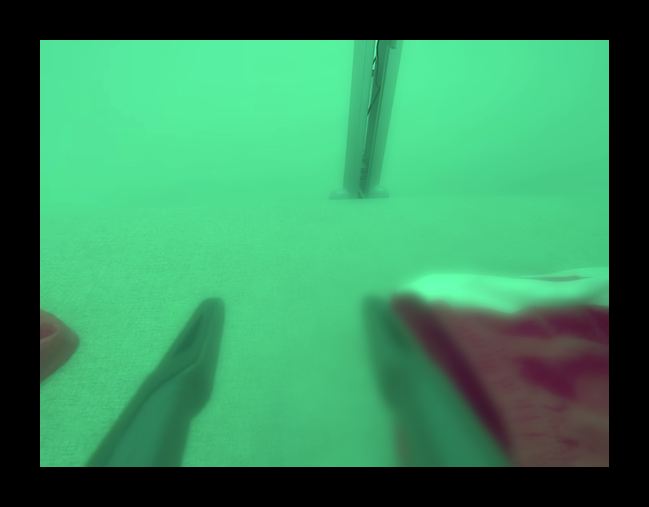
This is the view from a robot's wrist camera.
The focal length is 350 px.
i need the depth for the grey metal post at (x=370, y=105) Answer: ~60.6 centimetres
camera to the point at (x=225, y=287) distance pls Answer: ~25.4 centimetres
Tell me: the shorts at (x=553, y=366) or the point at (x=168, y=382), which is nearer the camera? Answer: The point at (x=168, y=382)
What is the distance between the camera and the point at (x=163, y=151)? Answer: ~60.4 centimetres
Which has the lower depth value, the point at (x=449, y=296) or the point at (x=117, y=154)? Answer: The point at (x=449, y=296)
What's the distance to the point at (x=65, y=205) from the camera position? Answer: ~64.3 centimetres
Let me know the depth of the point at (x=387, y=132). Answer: ~63.4 centimetres
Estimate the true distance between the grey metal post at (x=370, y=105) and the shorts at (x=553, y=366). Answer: ~53.2 centimetres
